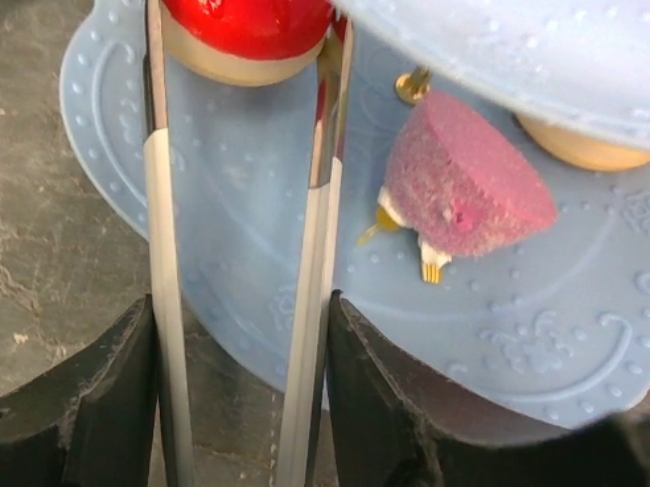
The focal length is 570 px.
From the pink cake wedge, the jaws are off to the left as seen in the photo.
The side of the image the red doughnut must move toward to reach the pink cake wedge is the right.
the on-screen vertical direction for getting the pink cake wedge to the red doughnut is up
